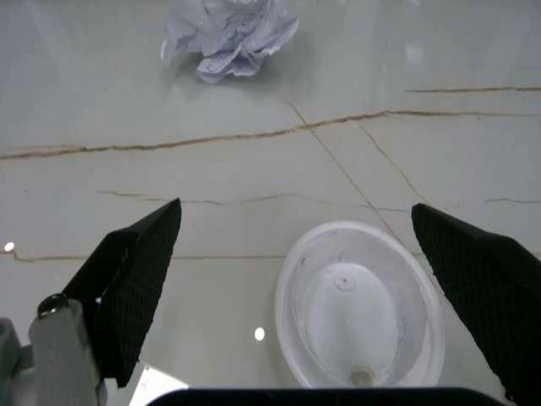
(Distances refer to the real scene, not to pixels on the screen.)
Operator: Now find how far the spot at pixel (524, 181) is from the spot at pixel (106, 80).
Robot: Around 433 mm.
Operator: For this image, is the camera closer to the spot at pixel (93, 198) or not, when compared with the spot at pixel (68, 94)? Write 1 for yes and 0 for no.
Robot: 1
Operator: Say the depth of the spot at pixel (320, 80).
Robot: About 301 mm.
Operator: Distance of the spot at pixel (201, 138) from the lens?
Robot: That's 268 mm.
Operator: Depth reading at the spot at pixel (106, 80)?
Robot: It's roughly 333 mm from the lens.
